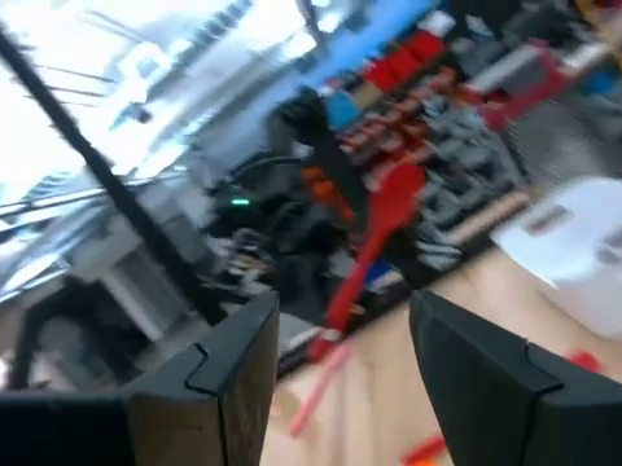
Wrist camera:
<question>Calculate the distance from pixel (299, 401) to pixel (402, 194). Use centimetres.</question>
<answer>A string stretched from pixel (299, 401) to pixel (402, 194) would measure 44.0 cm.</answer>
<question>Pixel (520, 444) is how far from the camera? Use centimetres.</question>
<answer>In camera coordinates, pixel (520, 444) has a depth of 6.1 cm.</answer>
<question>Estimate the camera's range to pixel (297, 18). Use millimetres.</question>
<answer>The distance between the lens and pixel (297, 18) is 3779 mm.</answer>
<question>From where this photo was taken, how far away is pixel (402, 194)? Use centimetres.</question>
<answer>The camera sees pixel (402, 194) at a depth of 39.4 cm.</answer>
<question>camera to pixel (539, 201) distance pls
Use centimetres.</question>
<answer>Pixel (539, 201) appears at a camera distance of 61.5 cm.</answer>
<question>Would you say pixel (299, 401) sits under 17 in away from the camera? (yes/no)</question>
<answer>no</answer>
